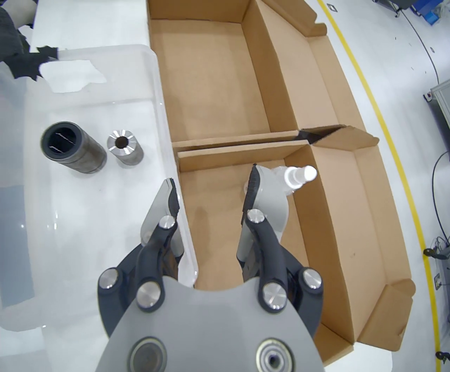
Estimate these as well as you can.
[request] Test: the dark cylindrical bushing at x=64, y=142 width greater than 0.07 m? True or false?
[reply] False.
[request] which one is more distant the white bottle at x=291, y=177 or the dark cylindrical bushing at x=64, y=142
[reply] dark cylindrical bushing
